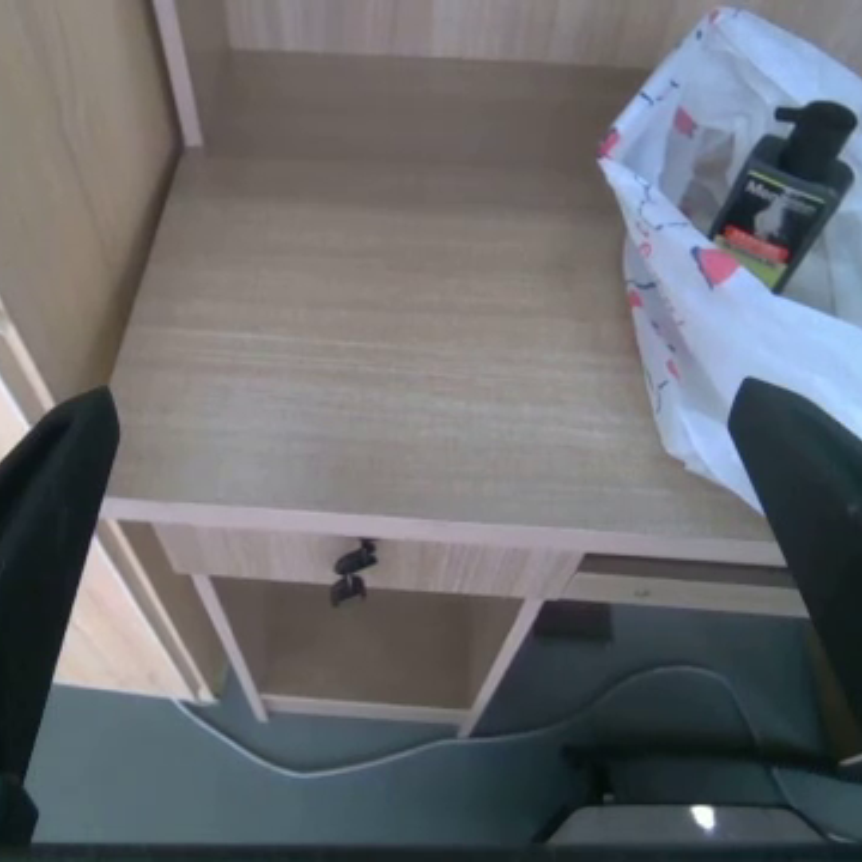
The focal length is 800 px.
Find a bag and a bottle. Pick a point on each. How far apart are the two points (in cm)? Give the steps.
Bag: pixel (717, 322), depth ≈ 43.9 cm
Bottle: pixel (791, 187), depth ≈ 48.4 cm
Difference across the image ≈ 11.2 cm
Depth difference = 48.4 - 43.9 = 4.5 cm
Total distance = √(difference across the image² + depth difference²) = √(11.2² + 4.5²) = 12.1 cm
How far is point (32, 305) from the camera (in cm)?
45.6
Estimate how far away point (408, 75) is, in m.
0.70
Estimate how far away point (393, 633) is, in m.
1.03
